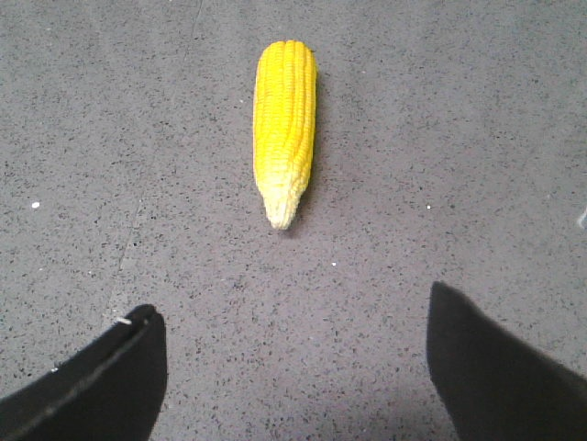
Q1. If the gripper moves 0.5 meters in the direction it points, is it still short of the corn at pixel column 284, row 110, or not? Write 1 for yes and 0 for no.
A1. 0

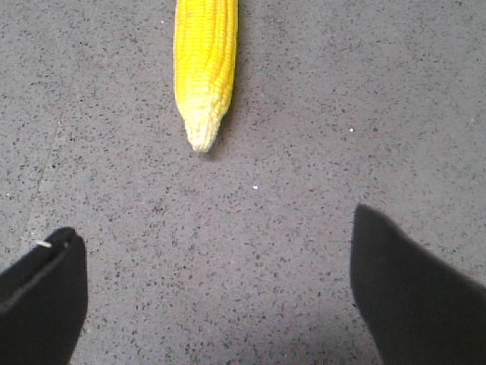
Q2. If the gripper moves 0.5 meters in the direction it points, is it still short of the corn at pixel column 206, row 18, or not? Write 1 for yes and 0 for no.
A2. 0

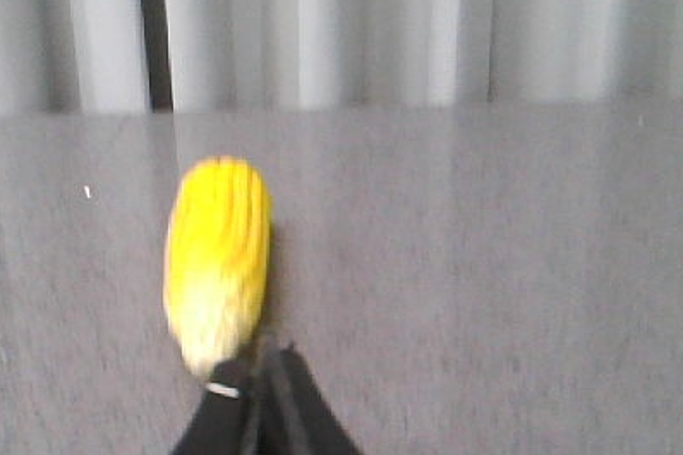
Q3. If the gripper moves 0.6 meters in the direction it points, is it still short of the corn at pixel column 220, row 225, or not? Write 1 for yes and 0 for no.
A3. 0

